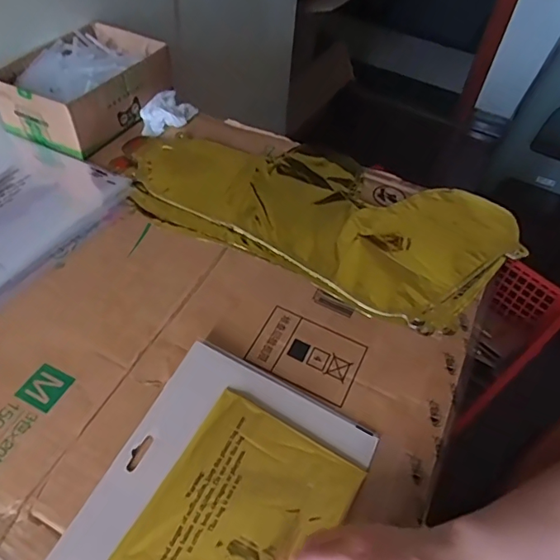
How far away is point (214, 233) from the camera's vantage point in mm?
517

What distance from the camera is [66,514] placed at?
0.34 meters

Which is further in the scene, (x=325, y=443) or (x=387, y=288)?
(x=387, y=288)

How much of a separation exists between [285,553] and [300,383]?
0.418ft

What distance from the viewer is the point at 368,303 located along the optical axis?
1.560 ft

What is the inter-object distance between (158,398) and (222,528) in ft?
0.36

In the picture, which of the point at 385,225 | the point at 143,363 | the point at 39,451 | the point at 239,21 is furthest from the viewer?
the point at 239,21

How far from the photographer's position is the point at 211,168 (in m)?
0.58

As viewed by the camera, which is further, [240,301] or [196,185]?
[196,185]

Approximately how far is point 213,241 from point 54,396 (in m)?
0.21

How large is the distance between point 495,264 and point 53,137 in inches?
20.49

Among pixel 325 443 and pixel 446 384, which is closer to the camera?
pixel 325 443

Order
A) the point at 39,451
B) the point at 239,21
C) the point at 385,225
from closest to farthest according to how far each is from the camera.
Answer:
the point at 39,451 < the point at 385,225 < the point at 239,21

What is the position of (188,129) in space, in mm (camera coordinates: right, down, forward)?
(-118, -195, 640)

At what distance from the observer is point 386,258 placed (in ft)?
1.67

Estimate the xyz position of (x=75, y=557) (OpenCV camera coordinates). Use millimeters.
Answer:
(-129, 175, 314)

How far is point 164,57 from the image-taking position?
63.8 centimetres

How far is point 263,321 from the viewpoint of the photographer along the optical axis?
0.45 m

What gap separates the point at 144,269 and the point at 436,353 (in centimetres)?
28.3

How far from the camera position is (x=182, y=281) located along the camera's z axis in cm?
47.2

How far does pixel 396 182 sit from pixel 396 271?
0.15m

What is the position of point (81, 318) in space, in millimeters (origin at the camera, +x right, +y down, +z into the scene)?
(-177, 34, 442)

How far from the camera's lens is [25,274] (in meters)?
0.47
